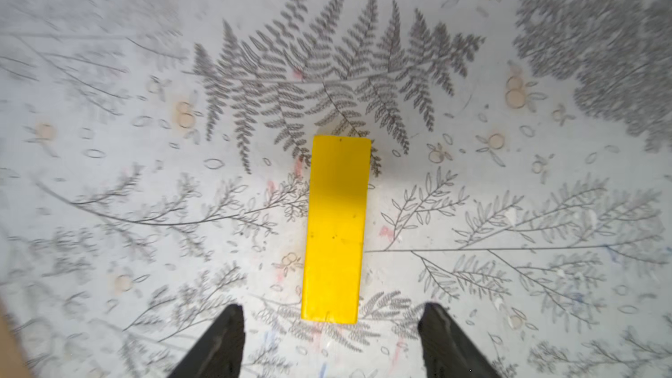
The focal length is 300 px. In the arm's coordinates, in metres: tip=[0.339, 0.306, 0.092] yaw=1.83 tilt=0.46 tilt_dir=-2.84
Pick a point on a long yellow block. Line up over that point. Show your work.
Long yellow block: at (342, 154)
Where the gripper would land: (337, 253)
Gap right in the picture: about 0.002 m
Gap up in the picture: about 0.047 m
Picture right, in the arm's axes = (cos(yaw), sin(yaw)) = (cos(1.83), sin(1.83)) = (-0.256, 0.967)
Picture up, in the arm's axes = (-sin(yaw), cos(yaw)) = (-0.967, -0.256)
Move = gap right * picture right + gap up * picture up = 0.002 * (-0.256, 0.967) + 0.047 * (-0.967, -0.256) = (-0.046, -0.010) m
Target = tip + move = (0.339, 0.306) + (-0.046, -0.010) = (0.293, 0.296) m
Length of the move = sqrt((-0.046)^2 + (-0.010)^2) = 0.047 m
Lined up to begin with (within 0.02 m)? 0.047 >= 0.02, so no
